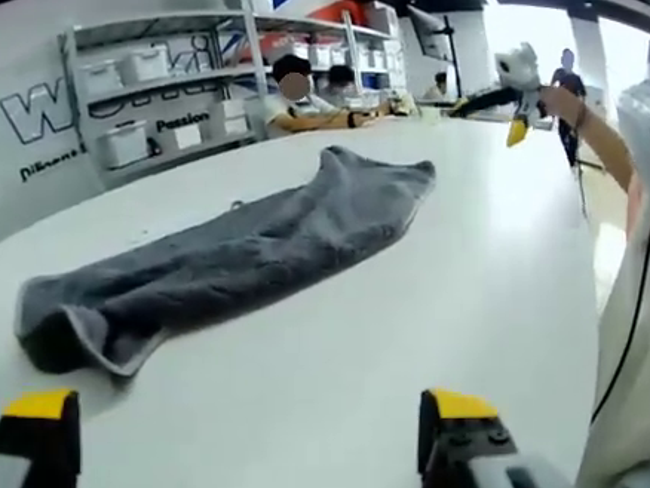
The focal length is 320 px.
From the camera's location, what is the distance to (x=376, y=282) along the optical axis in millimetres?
287

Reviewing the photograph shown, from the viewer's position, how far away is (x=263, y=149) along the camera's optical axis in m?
1.079

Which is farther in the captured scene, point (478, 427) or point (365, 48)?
point (365, 48)

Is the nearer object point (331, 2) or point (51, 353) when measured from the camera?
point (51, 353)

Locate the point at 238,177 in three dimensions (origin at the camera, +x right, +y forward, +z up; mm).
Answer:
(-204, 716, 162)

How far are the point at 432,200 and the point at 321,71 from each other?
10.513ft

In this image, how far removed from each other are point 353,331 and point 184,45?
3351mm

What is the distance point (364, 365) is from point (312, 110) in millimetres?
1785

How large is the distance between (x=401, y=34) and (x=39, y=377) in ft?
19.251

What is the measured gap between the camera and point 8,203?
1.442 metres

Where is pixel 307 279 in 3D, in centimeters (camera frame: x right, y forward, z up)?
(-1.6, 29.5, -3.4)

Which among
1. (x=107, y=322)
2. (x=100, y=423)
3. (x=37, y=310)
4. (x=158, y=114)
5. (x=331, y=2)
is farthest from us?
(x=331, y=2)

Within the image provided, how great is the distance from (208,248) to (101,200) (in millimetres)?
737

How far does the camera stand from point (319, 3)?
3.647 metres

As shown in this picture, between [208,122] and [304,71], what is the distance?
137.5cm

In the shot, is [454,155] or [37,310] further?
[454,155]

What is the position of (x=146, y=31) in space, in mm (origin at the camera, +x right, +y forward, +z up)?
(-1432, 1926, 1900)

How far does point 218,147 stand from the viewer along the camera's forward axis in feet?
8.844

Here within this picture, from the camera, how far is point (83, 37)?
1416 millimetres

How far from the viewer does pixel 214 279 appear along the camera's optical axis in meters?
0.254

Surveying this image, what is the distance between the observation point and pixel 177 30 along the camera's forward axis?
222.3cm

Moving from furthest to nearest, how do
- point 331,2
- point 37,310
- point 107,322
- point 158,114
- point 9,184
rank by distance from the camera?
point 331,2
point 158,114
point 9,184
point 37,310
point 107,322

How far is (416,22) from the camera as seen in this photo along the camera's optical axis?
1577mm
